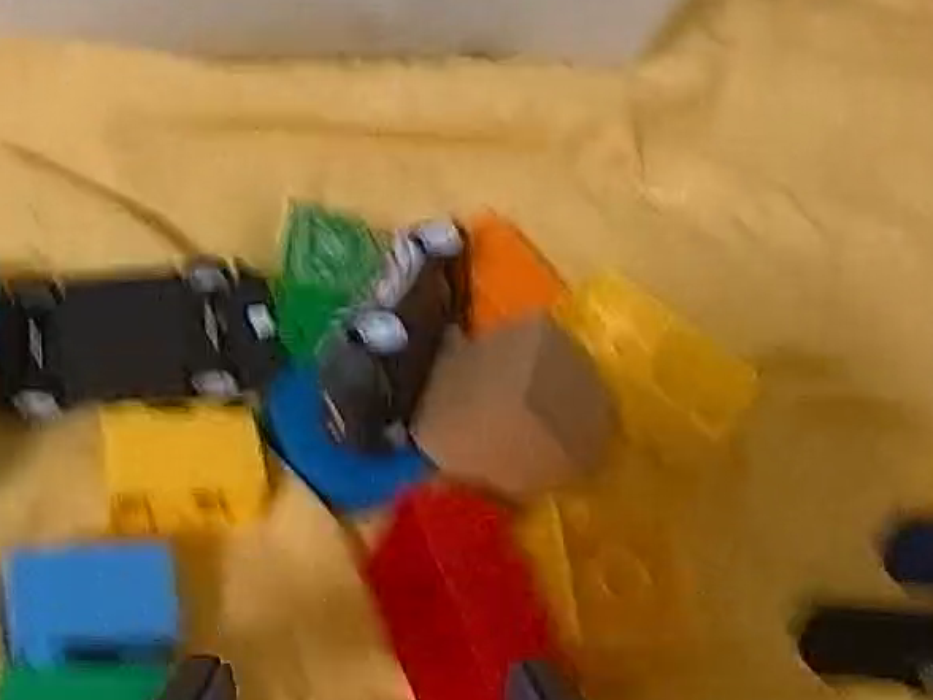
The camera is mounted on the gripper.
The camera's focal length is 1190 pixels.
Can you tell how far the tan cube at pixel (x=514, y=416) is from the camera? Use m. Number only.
0.232
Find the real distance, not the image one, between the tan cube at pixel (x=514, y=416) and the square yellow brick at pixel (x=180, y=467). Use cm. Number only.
6.6
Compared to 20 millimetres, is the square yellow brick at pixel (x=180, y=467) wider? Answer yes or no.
yes
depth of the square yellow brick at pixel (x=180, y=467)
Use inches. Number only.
8.8
